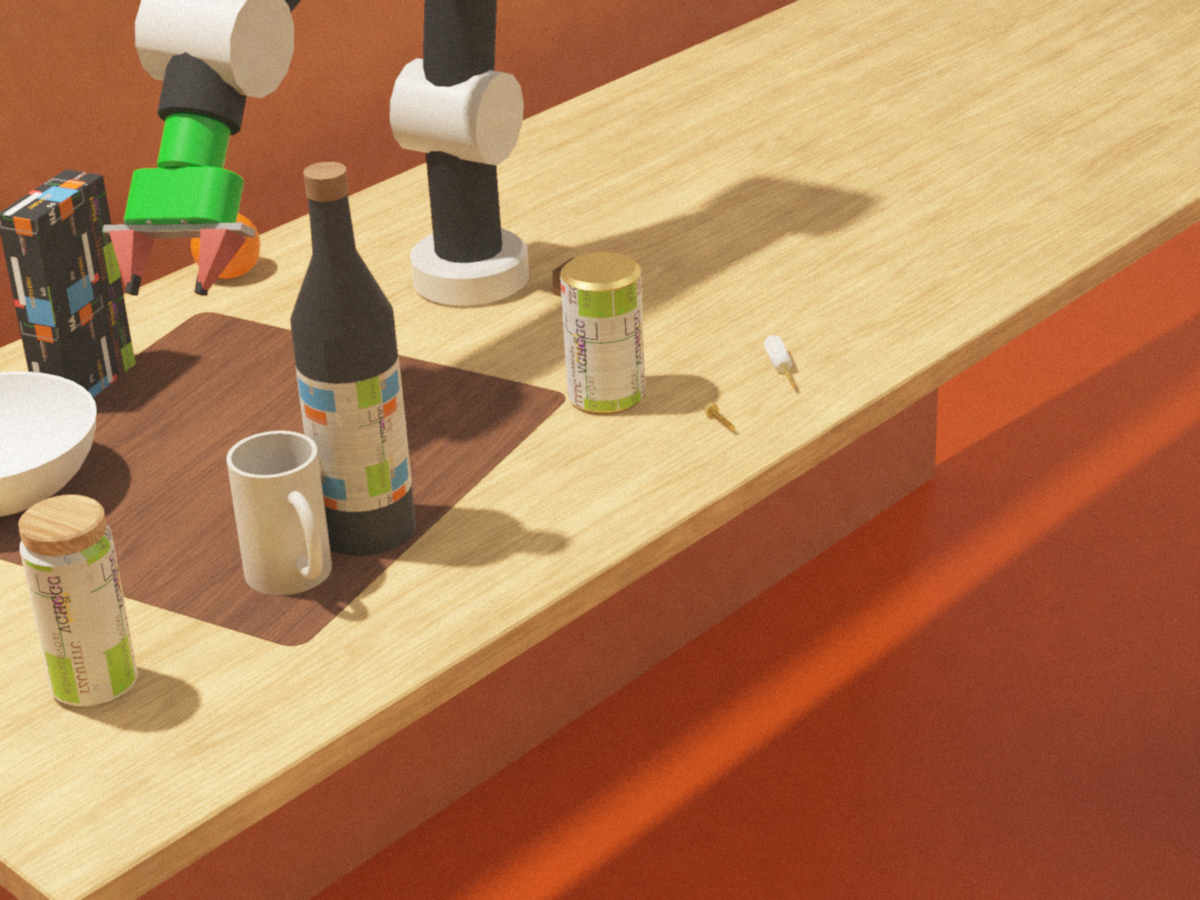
(1) Give me the range from the camera to the spot at 1175,23. Use a full sentence.
Solution: The spot at 1175,23 is at a depth of 257cm.
(2) Estimate how far the can at 603,332 lies from the spot at 104,243 in the physical scene. Use a full sentence.
Solution: Going straight from the spot at 104,243 to the can at 603,332 covers 44cm.
(3) What's the as-the-crow-flies distance from the jar at 77,601 to the screwdriver at 779,356? Use a full sentence.
Solution: The actual distance between the jar at 77,601 and the screwdriver at 779,356 is close to 67cm.
(4) Where along the depth axis is the screwdriver at 779,356, counting from the camera? Use a full sentence.
Solution: From the lens, the screwdriver at 779,356 is about 190cm away.
(5) I'd like the distance from the camera to the can at 603,332. Use a full sentence.
Solution: The estimated depth of the can at 603,332 from the camera is 181cm.
